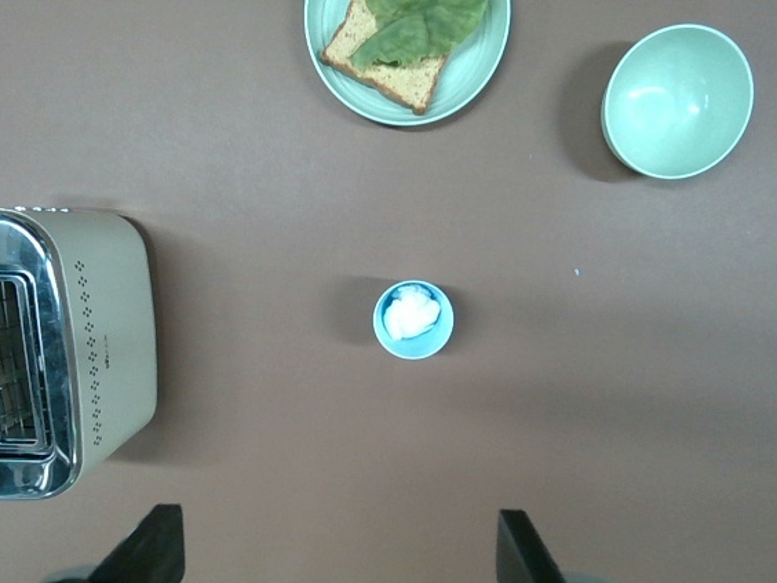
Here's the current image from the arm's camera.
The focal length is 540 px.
Which side edge of the image is the toaster at (47, 283) not close to, left or right?
right
To get the sky-blue cup at (418, 348) sliding away from the toaster at (47, 283), which side of it do I hit, right or left, camera view?
left
